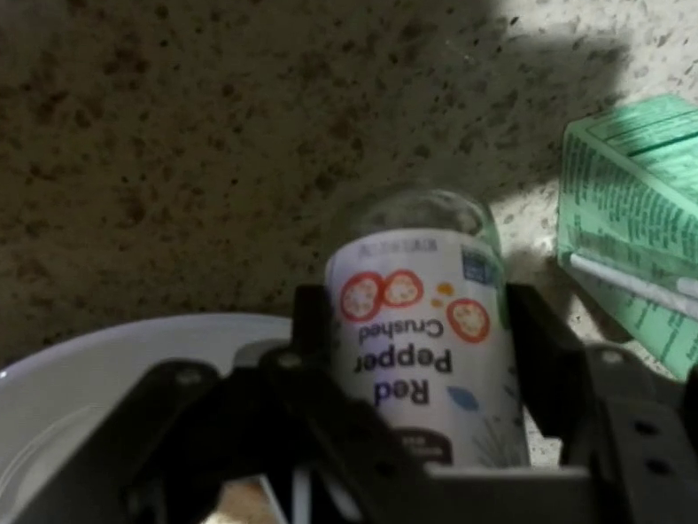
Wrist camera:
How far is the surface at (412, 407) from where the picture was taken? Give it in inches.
About 5.2 inches
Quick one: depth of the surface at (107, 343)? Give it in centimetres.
About 20.3 centimetres
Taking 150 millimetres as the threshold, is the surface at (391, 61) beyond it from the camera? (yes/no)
Yes
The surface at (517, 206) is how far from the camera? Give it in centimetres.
About 25.2 centimetres
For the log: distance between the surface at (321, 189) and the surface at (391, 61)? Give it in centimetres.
About 4.7 centimetres
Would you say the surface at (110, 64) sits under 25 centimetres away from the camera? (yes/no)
Yes
